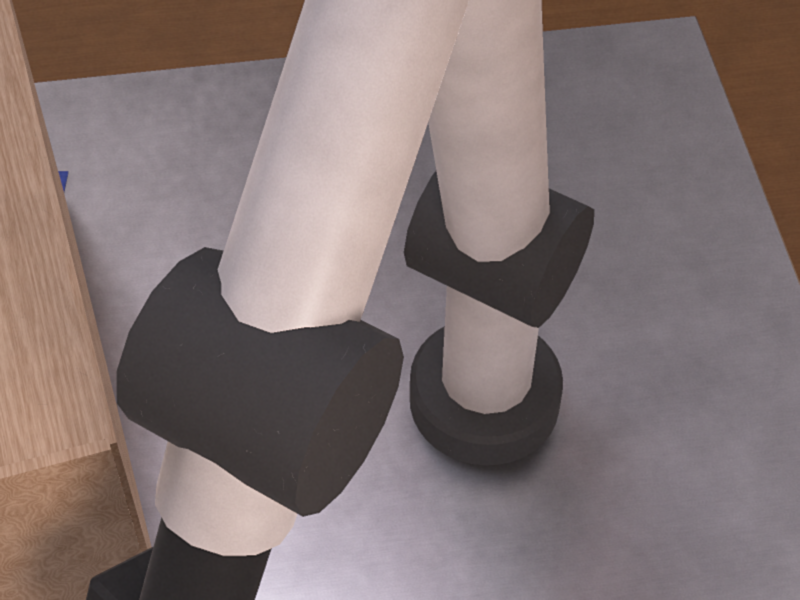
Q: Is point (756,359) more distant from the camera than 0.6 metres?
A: yes
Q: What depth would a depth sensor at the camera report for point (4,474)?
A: 0.694 metres
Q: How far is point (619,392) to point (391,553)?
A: 0.204 metres
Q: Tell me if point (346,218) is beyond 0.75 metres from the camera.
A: no
